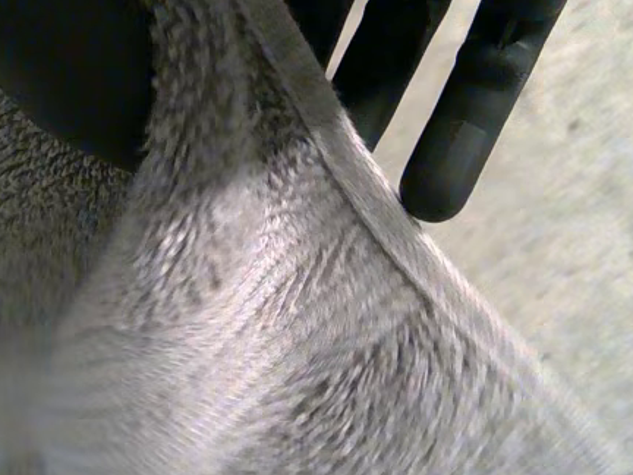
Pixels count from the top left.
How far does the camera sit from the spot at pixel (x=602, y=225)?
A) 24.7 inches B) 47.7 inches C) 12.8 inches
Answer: A
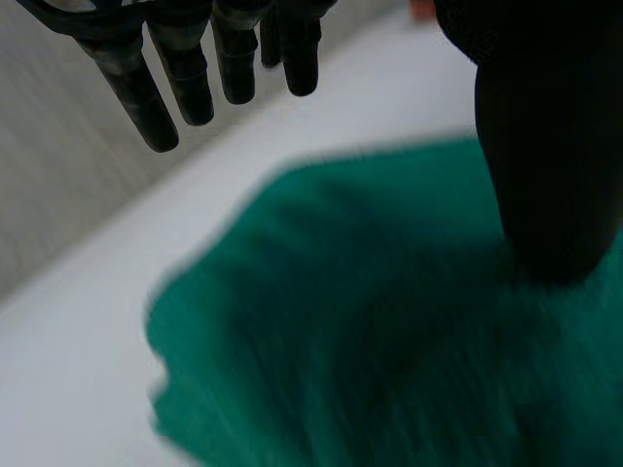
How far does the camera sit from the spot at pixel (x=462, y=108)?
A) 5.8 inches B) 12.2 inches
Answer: B
